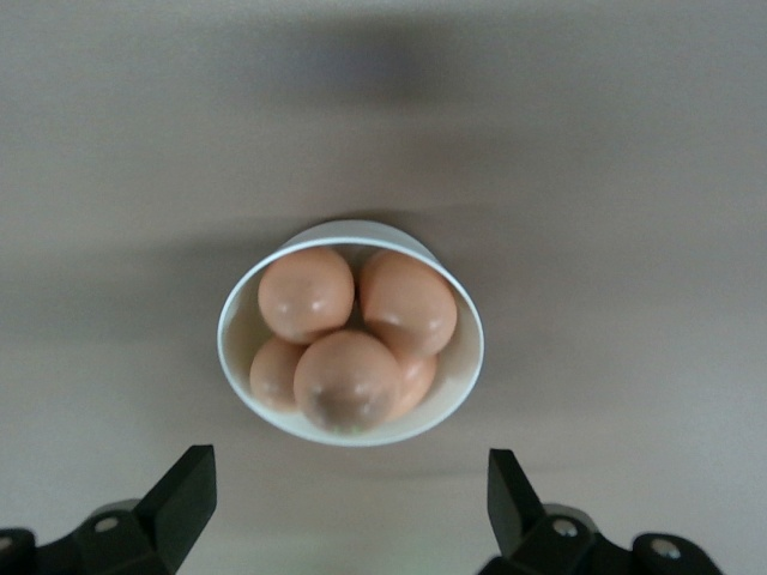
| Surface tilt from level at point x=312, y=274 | 45 degrees |
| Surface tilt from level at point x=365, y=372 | 39 degrees |
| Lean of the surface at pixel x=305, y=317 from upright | 76 degrees |
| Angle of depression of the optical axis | 58 degrees |
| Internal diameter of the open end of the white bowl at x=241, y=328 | 0.114m |
